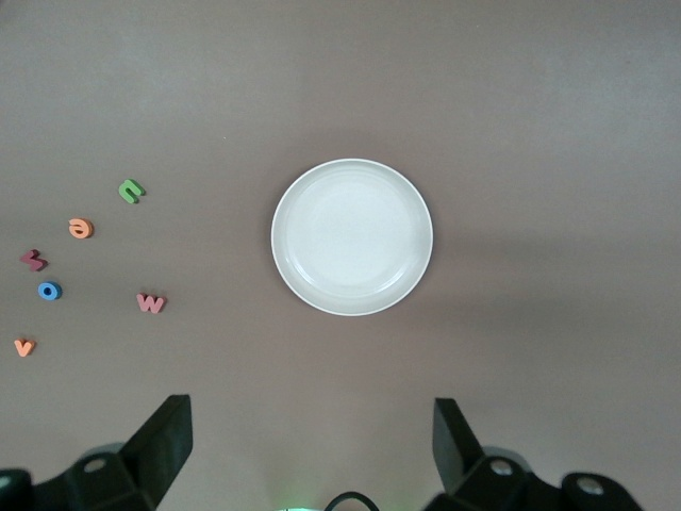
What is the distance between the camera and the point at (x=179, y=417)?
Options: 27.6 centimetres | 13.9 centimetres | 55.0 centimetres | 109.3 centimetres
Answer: 13.9 centimetres
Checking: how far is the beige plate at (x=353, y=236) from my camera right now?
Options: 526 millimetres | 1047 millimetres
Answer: 526 millimetres
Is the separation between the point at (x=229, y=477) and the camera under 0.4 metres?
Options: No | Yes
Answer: No
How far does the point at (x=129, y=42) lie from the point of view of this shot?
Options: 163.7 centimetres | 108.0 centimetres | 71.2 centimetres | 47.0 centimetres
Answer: 47.0 centimetres
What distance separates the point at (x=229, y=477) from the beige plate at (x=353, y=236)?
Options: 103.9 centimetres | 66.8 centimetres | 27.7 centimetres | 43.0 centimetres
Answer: 43.0 centimetres
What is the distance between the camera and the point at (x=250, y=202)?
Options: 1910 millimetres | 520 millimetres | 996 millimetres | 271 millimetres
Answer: 520 millimetres
